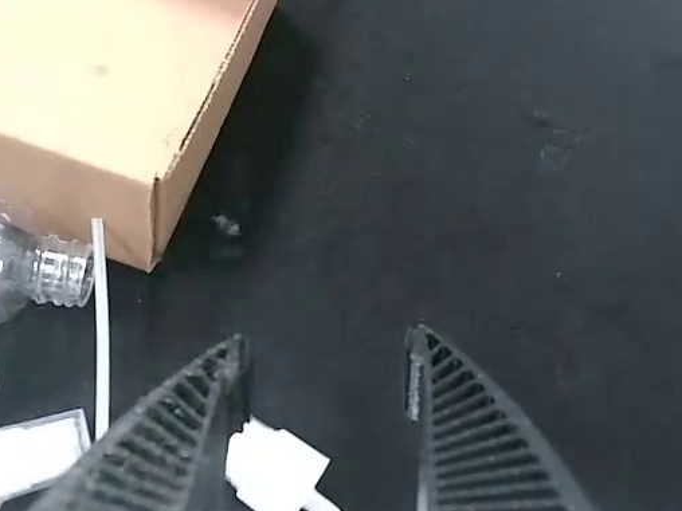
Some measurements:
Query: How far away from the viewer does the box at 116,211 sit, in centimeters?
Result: ~15.8 cm
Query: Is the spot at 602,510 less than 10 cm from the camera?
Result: No
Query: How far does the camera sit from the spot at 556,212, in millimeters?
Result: ~248 mm
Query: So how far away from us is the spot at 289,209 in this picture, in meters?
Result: ~0.217 m
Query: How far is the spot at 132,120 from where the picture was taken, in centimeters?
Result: ~21.8 cm
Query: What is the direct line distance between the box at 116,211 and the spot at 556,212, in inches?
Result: ~6.7 in
